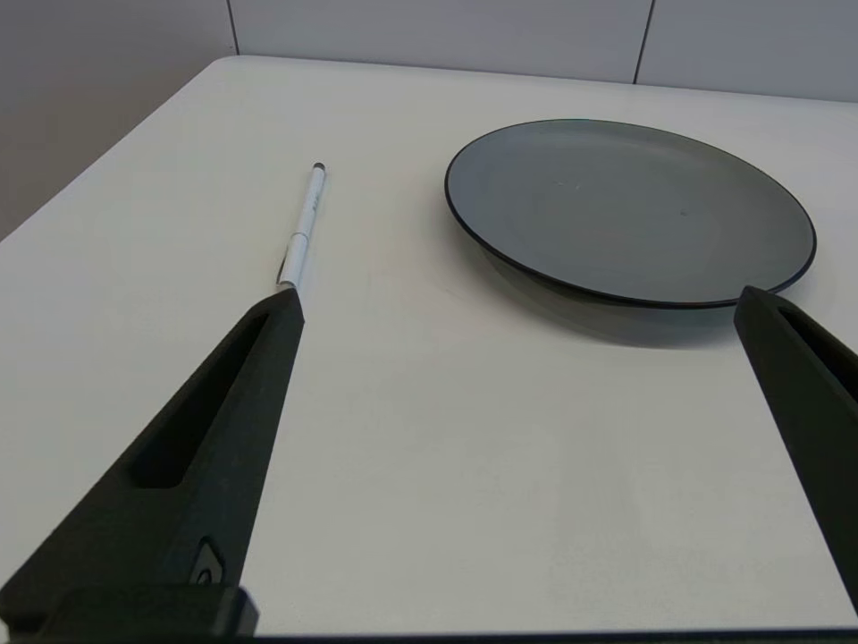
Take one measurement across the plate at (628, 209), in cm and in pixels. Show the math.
True span ≈ 22.0 cm
Edge pixels: (446, 173), (815, 255)
Span in pixels = √((815 - 446)² + (255 - 173)²) = 378 px
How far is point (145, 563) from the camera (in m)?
0.062
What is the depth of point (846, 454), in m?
0.085
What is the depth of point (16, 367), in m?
0.254
